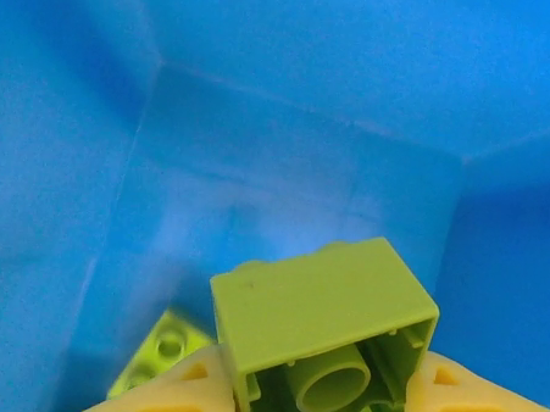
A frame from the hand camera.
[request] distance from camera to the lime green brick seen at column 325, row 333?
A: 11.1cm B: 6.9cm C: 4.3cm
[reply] B
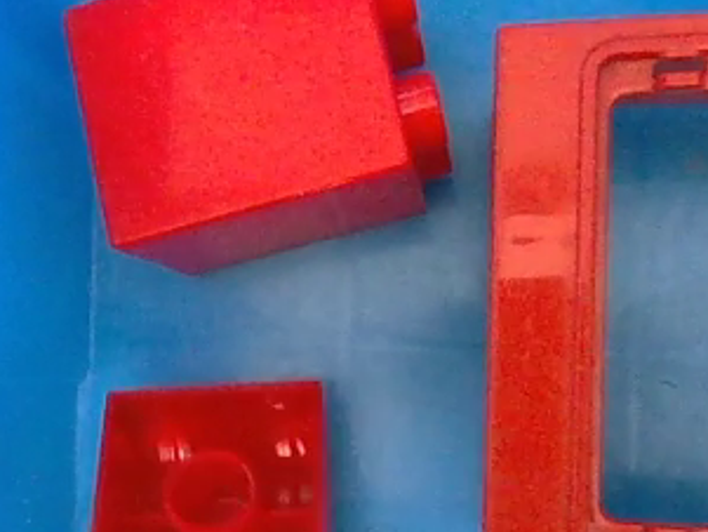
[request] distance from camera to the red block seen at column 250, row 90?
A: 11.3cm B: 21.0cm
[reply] A
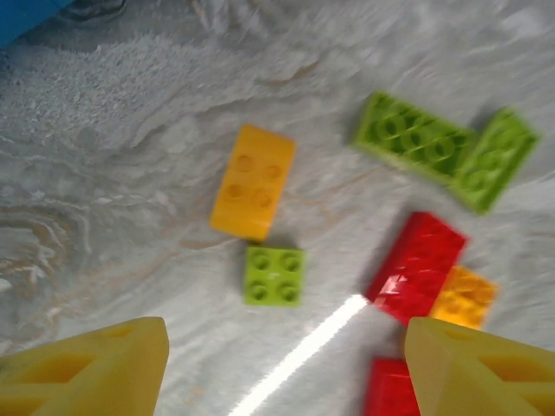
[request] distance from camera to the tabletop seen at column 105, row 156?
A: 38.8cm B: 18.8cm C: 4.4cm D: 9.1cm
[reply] B
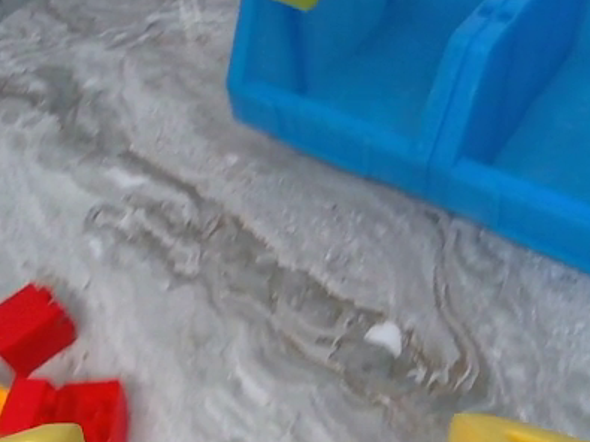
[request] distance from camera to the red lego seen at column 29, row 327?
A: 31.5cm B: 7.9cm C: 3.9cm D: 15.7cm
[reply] A
